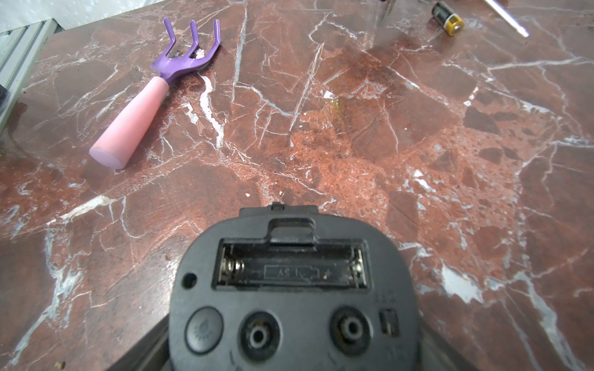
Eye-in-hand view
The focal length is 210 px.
Question: Tallying items from right to left across the image, does the battery at <448, 19> get tallied before the pink handle at <112, 150>?
(A) no
(B) yes
Answer: B

Question: If I add a logo on one half, which half keeps it off the battery at <448, 19>, right or left?
(A) right
(B) left
Answer: B

Question: Reading the image line by line, starting at the top like a page of text, which of the pink handle at <112, 150> or the battery at <448, 19> comes earlier?
(A) the battery
(B) the pink handle
Answer: A

Question: If the gripper visits the pink handle at <112, 150> and then comes home, is the homeward part of the trip rightward as seen from the wrist camera?
(A) yes
(B) no
Answer: A

Question: If you cropped rows off the bottom of the photo one at a time, which of the pink handle at <112, 150> or the battery at <448, 19> would disappear first?
(A) the battery
(B) the pink handle
Answer: B

